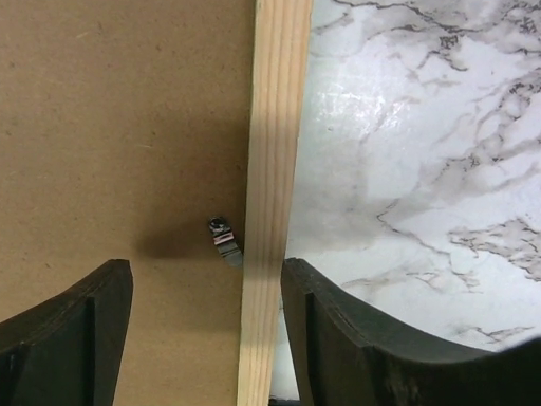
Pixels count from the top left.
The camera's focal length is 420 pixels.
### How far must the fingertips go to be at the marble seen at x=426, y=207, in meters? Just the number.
0.090

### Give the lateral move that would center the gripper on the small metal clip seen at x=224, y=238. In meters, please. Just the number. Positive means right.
+0.007

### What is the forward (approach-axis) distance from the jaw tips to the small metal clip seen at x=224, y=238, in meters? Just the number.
0.016

